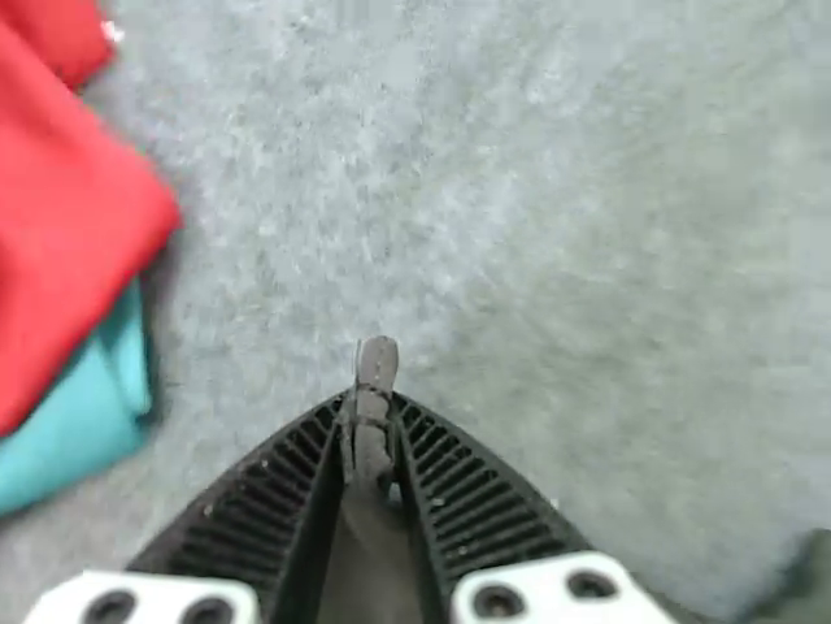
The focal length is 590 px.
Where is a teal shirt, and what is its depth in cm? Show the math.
Pixel: (78, 416)
Edge pixels: (53, 383), (133, 450)
Apparent size = sqrt((133 - 53)**2 + (450 - 383)**2) = 104 px
Real size ~ 2.7 cm
Depth = focal length * real size / apparent size = 590 * 2.7 / 104 = 15.3 cm
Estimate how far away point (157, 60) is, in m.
0.17
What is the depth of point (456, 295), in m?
0.18
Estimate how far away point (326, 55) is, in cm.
17.7
